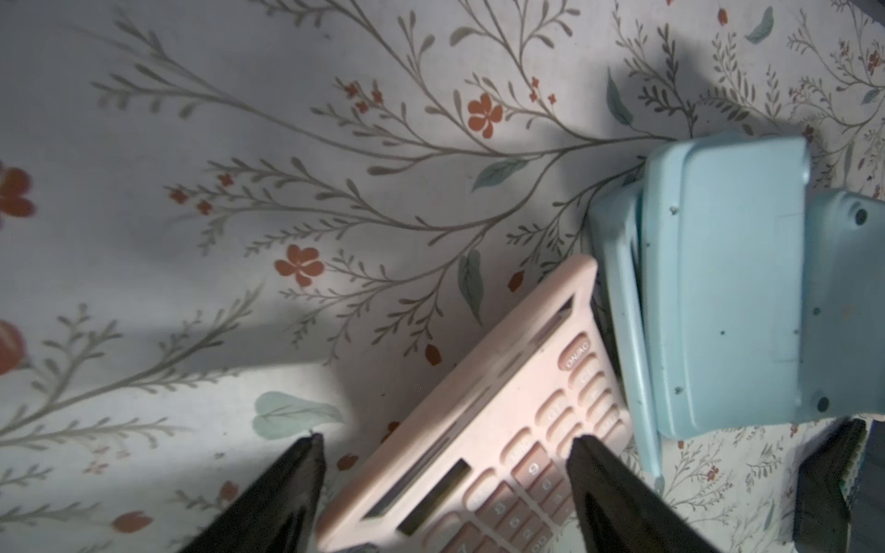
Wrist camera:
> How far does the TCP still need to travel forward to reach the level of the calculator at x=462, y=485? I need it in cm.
0.8 cm
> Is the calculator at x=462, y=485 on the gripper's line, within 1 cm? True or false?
false
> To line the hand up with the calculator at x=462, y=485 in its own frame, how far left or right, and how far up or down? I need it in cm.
right by 0.8 cm and down by 2.9 cm
